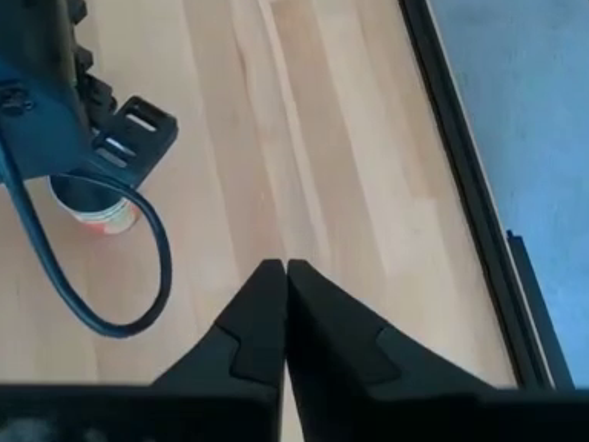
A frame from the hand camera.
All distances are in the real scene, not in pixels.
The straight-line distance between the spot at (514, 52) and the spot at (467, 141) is 125.8 centimetres.
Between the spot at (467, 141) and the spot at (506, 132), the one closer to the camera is the spot at (467, 141).
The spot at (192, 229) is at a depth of 46.8 centimetres.
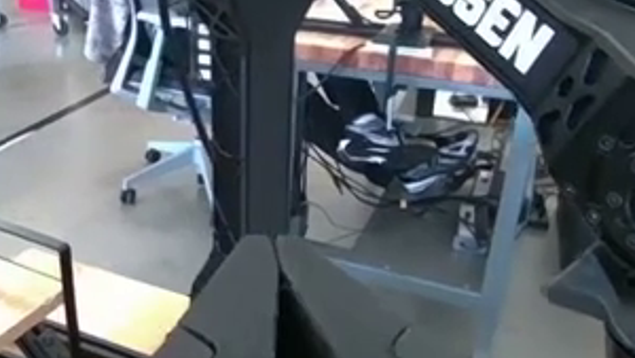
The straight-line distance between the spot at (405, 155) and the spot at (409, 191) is 11.4 centimetres.
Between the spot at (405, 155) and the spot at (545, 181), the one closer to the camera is the spot at (405, 155).
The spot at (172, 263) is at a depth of 229.0 centimetres.
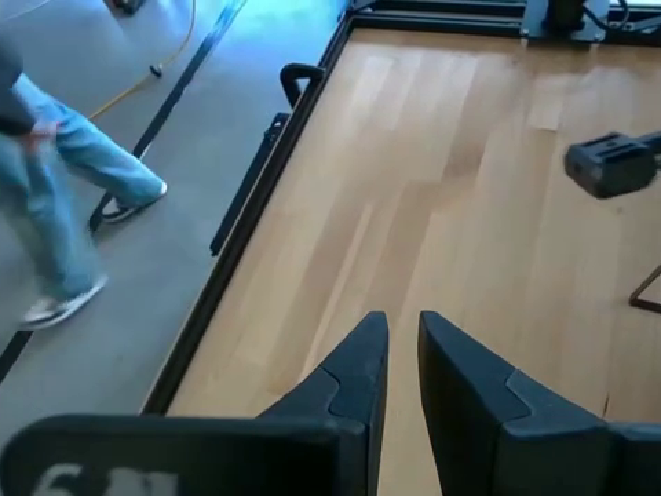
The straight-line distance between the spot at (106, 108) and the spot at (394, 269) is 223.2 centimetres.
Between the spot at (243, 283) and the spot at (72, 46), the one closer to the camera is the spot at (243, 283).
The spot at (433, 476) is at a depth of 45.6 centimetres.
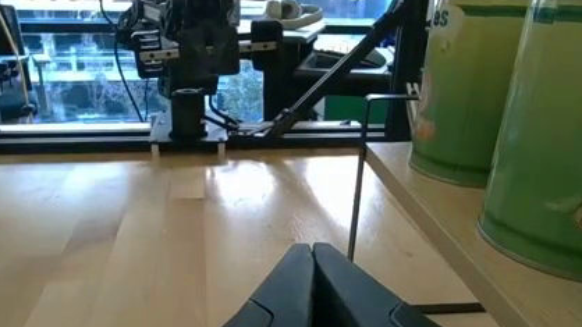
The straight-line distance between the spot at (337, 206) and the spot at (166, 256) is 22.8 centimetres.
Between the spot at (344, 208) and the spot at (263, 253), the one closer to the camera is the spot at (263, 253).
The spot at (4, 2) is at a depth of 266.1 centimetres.
